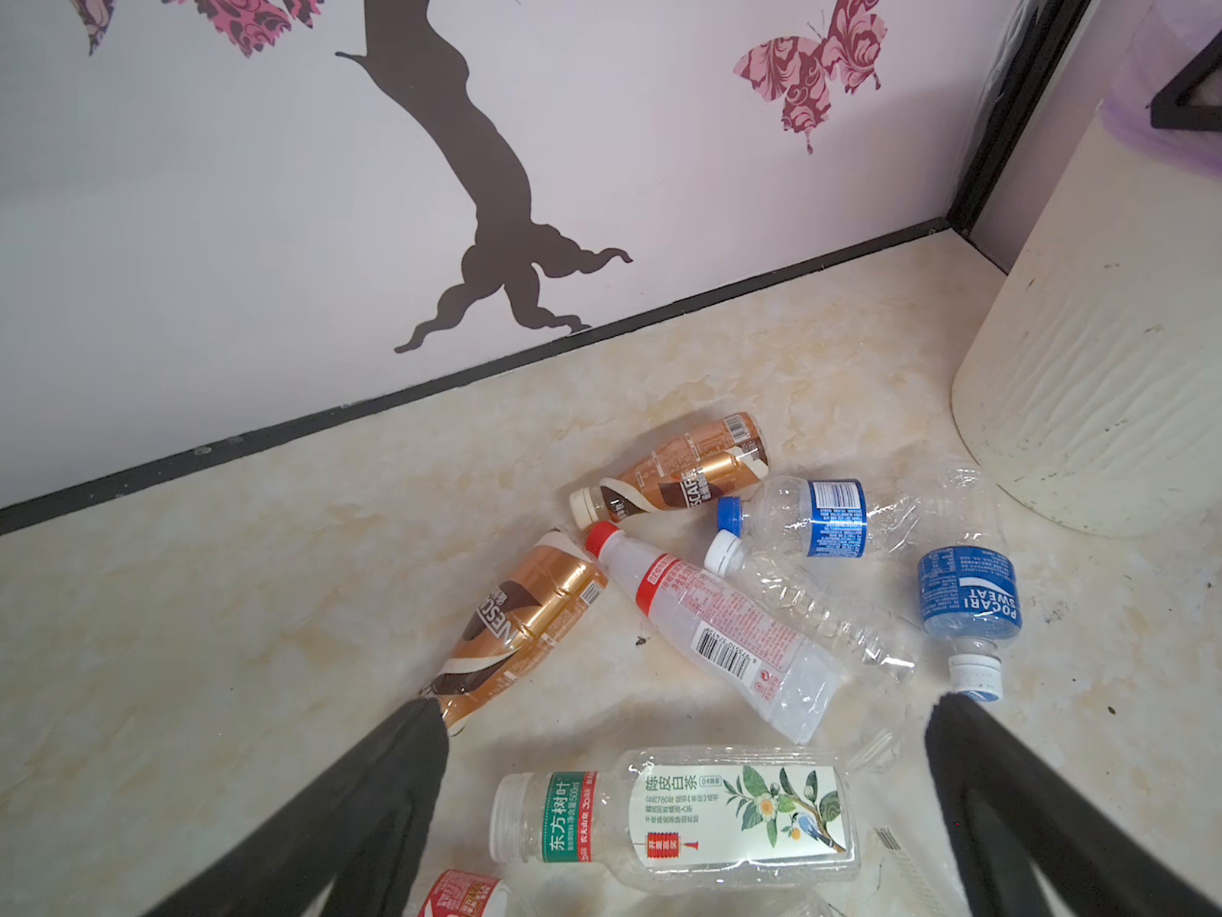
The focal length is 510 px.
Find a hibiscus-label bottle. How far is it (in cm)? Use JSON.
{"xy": [696, 816], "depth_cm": 28.3}
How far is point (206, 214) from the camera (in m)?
0.37
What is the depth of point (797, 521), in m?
0.39
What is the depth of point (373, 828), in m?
0.08
